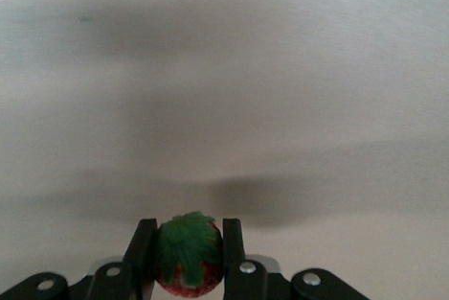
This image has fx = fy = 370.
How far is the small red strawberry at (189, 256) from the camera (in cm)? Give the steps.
True size ≈ 3.2 cm
Edge pixels: (189, 213), (189, 296)
Size in pixels = 296 − 213 = 83 px
Depth = focal length × true size ÷ size in pixels = 370 × 3.2 ÷ 83 = 14.3 cm
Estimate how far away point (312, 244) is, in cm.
19.4
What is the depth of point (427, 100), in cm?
16.7
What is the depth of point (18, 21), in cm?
17.1
